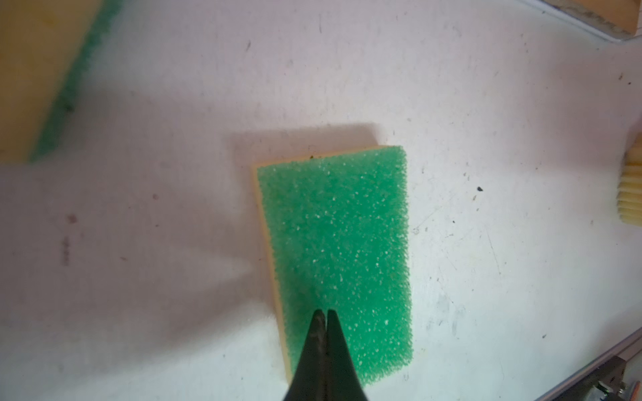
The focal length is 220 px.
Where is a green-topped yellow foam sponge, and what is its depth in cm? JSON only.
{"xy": [333, 205], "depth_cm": 10.2}
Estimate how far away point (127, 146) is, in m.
0.081
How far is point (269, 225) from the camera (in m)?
0.095
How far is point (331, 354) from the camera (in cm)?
7.0
